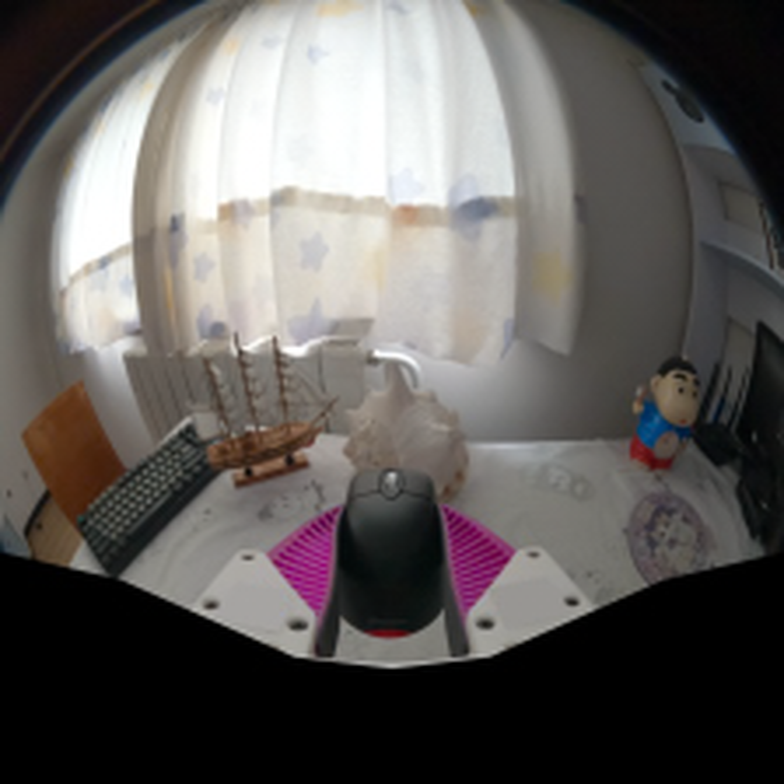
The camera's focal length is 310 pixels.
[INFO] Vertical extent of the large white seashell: 15 cm
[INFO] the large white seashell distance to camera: 39 cm
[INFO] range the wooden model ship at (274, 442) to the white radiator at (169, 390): 61 cm
